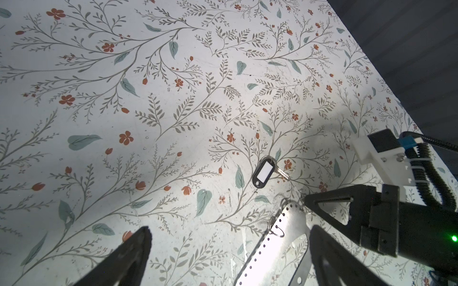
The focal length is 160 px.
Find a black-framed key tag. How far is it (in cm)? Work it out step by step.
Pixel: (266, 168)
Edge pixels: (254, 185), (273, 158)
Size in the image = √((273 − 254)² + (185 − 158)²) = 33 px
Actual size ≈ 5.2 cm
Distance = focal length × actual size ÷ size in the image = 160 × 5.2 ÷ 33 = 25.2 cm
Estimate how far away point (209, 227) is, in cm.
20.9
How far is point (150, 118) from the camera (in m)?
0.22
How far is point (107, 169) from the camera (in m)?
0.19
